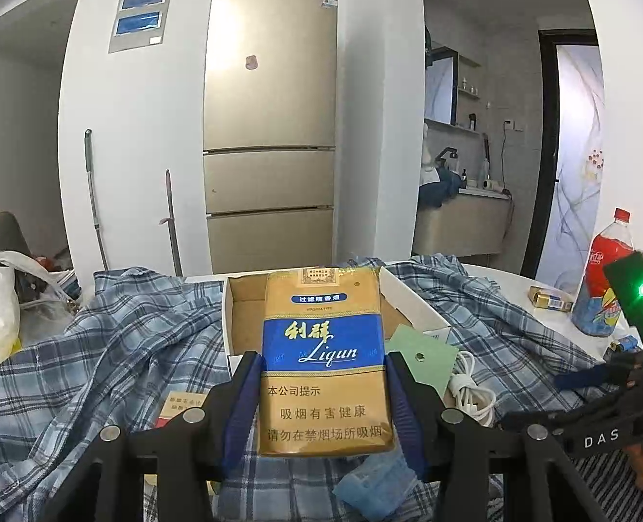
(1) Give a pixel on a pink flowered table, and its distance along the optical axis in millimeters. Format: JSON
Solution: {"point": null, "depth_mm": null}
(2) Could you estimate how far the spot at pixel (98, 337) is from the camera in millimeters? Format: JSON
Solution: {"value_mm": 269}
